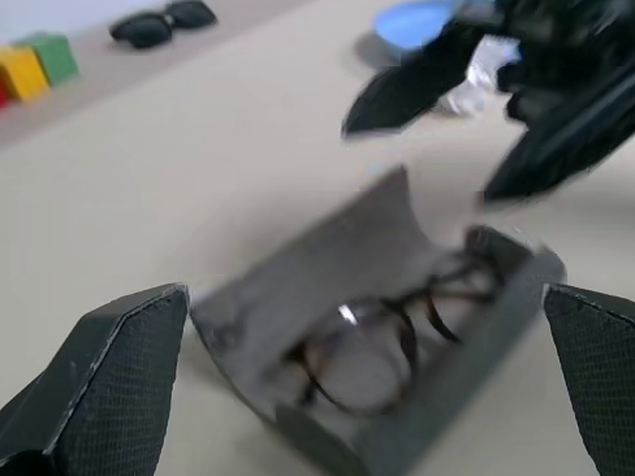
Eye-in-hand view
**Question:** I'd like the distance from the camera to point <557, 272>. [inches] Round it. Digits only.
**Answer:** 9

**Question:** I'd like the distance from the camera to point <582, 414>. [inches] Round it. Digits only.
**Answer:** 3

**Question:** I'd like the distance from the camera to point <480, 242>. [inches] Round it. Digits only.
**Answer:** 11

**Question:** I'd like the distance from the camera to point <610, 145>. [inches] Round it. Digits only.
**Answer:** 7

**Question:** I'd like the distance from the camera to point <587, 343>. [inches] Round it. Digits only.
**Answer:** 3

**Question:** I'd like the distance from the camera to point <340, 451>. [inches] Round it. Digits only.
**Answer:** 7

